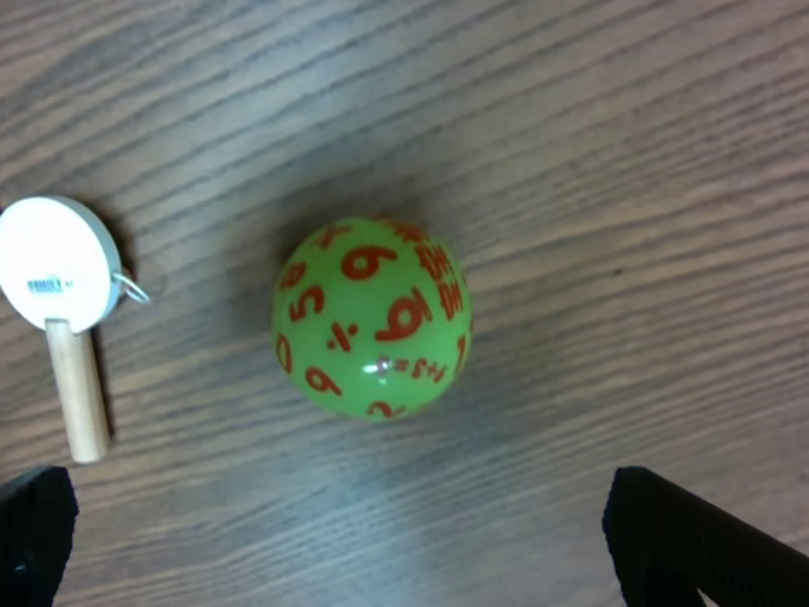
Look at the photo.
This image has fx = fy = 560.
Operator: Calculate the gripper-frame translation, excluding approach, that aligns the gripper with the green numbered ball at (373, 297). (in inches) Digits only. Count right and up as positive.
Robot: (0.4, 0.3)
Operator: does the wooden handle at (69, 347) fall within 4.3 inches of gripper tips
Robot: Nope.
Operator: Would the gripper still be short of the green numbered ball at (373, 297) after advancing 1.2 inches in the direction it points?
Robot: Yep.
